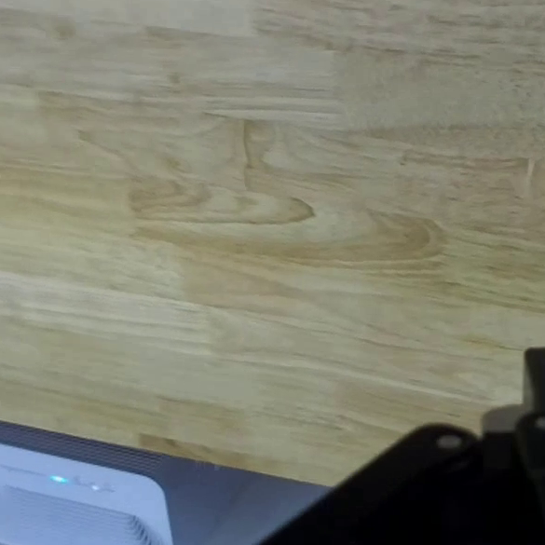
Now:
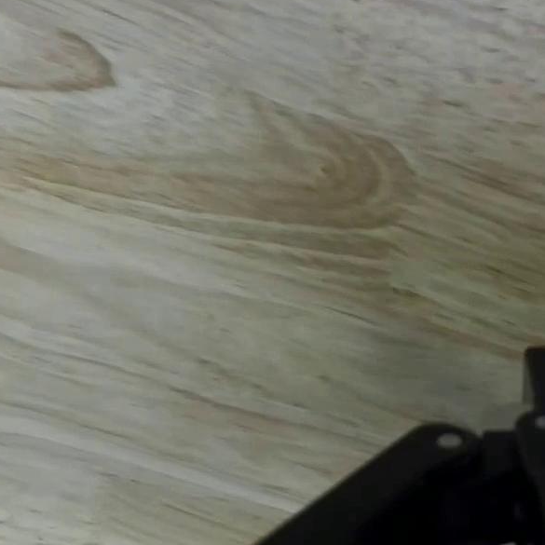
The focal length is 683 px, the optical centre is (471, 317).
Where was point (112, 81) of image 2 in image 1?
[313, 214]
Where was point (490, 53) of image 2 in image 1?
[464, 175]
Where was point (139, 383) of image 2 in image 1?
[346, 338]
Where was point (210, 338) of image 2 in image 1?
[372, 315]
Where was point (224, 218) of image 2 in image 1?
[368, 262]
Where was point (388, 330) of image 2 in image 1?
[448, 301]
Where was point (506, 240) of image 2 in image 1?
[492, 253]
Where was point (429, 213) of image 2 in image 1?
[454, 247]
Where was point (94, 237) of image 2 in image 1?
[317, 278]
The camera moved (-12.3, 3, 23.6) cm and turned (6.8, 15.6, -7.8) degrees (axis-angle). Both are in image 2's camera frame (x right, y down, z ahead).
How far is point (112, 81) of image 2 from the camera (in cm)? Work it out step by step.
In image 1: (313, 214)
Lens distortion: small
Without the rotation = (313, 214) rotated by (-6.8, -15.6, 7.8) degrees = (115, 254)
Disparity in y = 254 - 81 = 173 px
Pixels from centre = 254 - 317 = -63 px
Depth = (focal length × move down - pixels from centre × move ahead) / disparity = (683 × 3 - (-63) × 23.6) / 173 = (2049 - (-1486.8)) / 173 = 3535.8 / 173 = 20.4 cm
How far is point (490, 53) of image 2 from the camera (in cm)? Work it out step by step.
In image 1: (464, 175)
Lens distortion: small
Without the rotation = (464, 175) rotated by (-6.8, -15.6, 7.8) degrees = (290, 242)
Disparity in x = 290 - 490 = -200 px
Pixels from centre = 290 - 471 = -181 px
Depth = (focal length × move right - pixels from centre × move ahead) / disparity = (683 × (-12.3) - (-181) × 23.6) / (-200) = (-8400.9 - (-4271.6)) / (-200) = -4129.3 / (-200) = 20.6 cm
